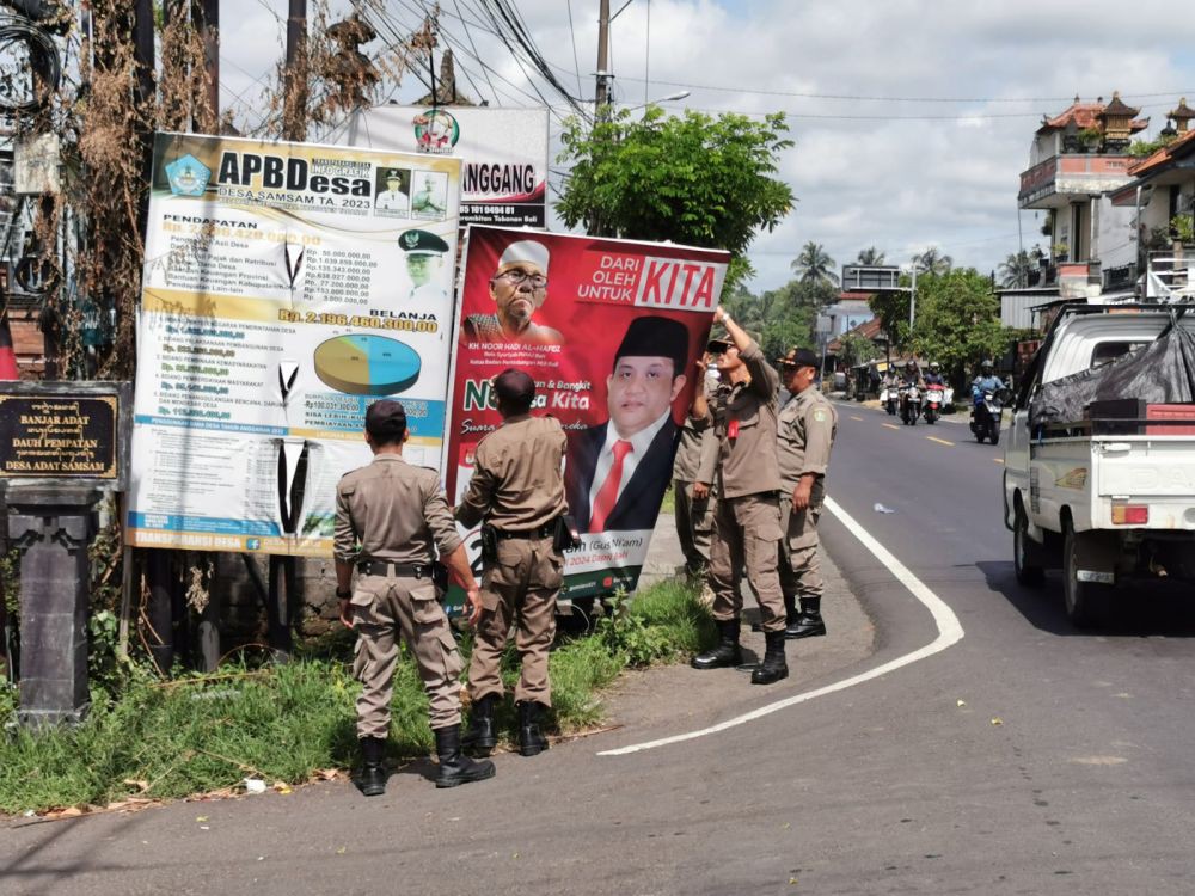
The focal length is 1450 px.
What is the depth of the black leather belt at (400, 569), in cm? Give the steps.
Edges: (357, 567), (434, 571)
Actual span: about 32.4 cm
Span in the image = sqrt((434 - 357)^2 + (571 - 567)^2) = 77 px
Distance = focal length * actual span / span in the image = 1450 * 32.4 / 77 = 610.1 cm
